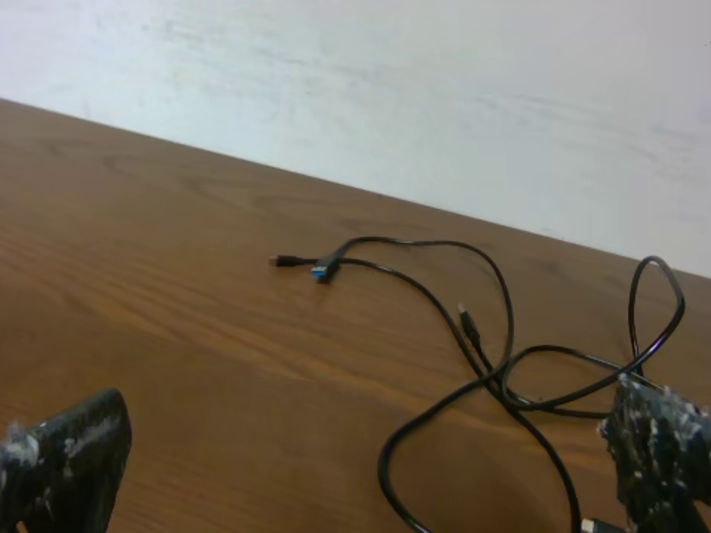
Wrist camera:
| the spot at [326, 221] depth value | 521 mm |
| the spot at [219, 253] depth value | 441 mm |
| the spot at [126, 267] depth value | 402 mm |
